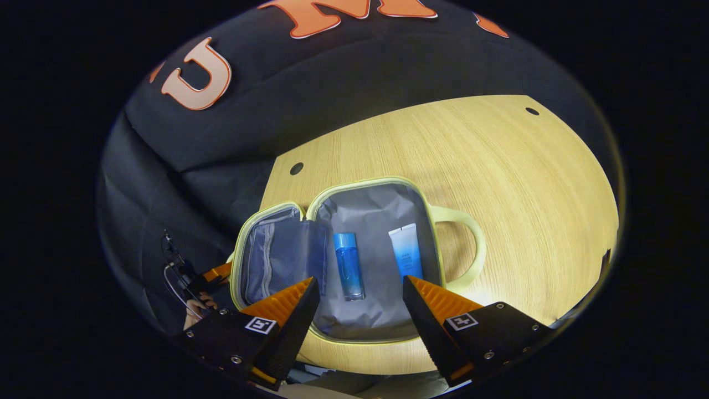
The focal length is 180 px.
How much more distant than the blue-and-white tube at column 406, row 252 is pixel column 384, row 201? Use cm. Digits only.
5.8
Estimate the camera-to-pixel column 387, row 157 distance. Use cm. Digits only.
42.7
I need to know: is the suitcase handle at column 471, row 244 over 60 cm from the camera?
no
